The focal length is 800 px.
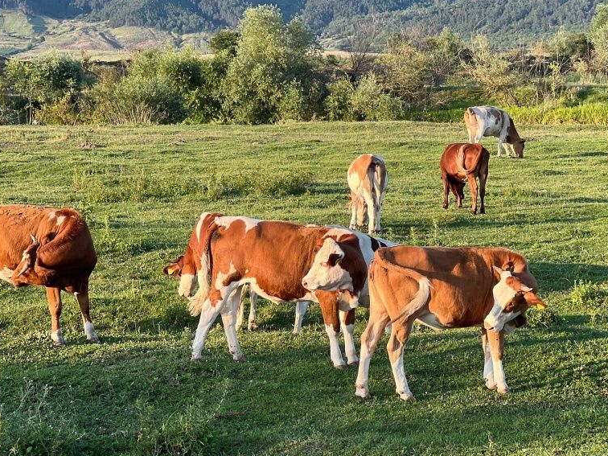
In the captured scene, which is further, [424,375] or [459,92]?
[459,92]

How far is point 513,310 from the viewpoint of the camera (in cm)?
910

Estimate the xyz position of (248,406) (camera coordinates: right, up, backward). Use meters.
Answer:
(-0.64, -2.04, -9.08)

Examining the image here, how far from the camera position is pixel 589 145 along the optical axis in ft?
99.6

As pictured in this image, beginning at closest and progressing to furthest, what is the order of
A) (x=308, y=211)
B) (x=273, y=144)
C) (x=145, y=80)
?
(x=308, y=211) < (x=273, y=144) < (x=145, y=80)

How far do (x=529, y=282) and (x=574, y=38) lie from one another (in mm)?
76358

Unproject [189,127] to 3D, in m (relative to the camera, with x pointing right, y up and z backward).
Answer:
(-5.45, 4.78, -38.36)

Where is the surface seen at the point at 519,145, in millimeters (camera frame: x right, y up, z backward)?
(7683, 2957, -28466)

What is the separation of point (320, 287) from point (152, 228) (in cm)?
855

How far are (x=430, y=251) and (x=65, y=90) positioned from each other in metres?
48.2

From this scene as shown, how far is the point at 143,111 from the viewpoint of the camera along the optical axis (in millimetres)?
45407

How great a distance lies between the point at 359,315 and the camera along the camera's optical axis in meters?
12.6

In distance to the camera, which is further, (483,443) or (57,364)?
(57,364)

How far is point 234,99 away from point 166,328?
133ft

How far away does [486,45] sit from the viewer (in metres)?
66.7

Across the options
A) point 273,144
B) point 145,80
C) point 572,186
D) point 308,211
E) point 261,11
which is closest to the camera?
point 308,211

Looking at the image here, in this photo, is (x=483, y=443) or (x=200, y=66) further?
(x=200, y=66)

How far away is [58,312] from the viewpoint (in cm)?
1158

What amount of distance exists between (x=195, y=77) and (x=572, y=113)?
25664 millimetres

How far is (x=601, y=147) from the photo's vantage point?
29.8 metres

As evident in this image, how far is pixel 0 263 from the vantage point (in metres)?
11.8

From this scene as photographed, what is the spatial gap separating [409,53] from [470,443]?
57897mm

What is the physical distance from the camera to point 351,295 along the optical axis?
10327 millimetres
